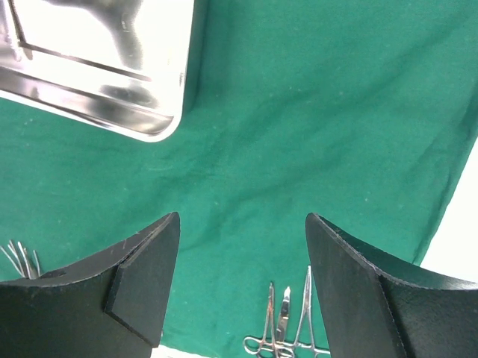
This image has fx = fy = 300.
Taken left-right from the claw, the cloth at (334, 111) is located 6.8 cm to the right.
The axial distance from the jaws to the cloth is 10.1 cm.
